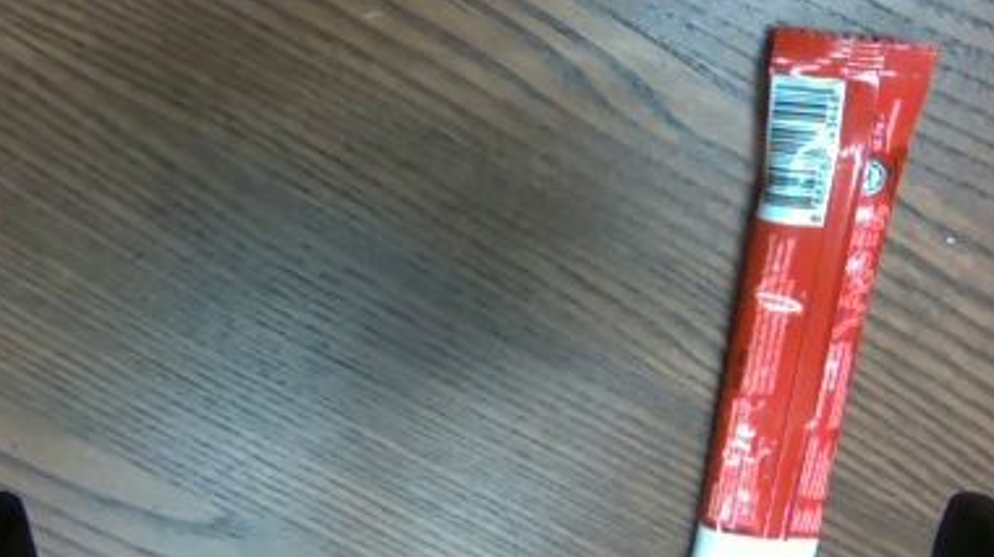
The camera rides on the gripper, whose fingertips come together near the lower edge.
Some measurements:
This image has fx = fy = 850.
Query: if the hand moves 9 inches straight ahead, does it still fall short of the packet near (809, 333)
Return a boolean.
Result: False
Query: In image terms, is the packet near (809, 333) left of the end effector? Return a boolean.
Result: False
